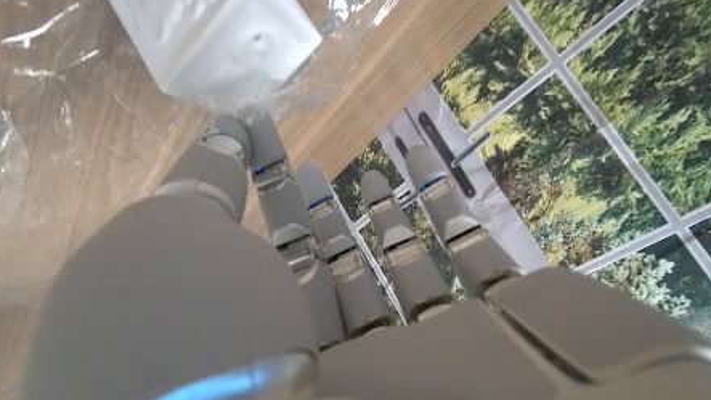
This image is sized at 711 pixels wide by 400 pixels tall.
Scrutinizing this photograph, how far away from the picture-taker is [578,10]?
1.369ft

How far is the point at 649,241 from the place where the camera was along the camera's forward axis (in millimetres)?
403

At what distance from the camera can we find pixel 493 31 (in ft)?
1.50

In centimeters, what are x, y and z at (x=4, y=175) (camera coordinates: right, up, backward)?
(-18.9, 1.2, -17.8)

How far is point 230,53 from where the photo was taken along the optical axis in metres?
0.12

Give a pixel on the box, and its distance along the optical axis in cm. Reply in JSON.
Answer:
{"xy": [212, 13], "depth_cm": 11.4}

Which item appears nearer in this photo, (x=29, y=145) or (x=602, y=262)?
(x=29, y=145)

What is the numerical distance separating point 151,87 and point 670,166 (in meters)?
0.47

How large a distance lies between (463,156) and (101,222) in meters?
0.41

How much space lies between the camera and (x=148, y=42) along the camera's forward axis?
0.12 m

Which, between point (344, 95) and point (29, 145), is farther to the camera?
point (344, 95)

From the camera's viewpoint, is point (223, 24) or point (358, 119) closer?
point (223, 24)

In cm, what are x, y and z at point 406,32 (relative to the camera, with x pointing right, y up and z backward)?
(4.4, 13.6, -34.3)

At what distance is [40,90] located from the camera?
15.7 centimetres

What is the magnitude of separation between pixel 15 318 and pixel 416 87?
489mm

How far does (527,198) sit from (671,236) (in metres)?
0.14

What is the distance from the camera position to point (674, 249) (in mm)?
393

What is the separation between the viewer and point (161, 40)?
121mm
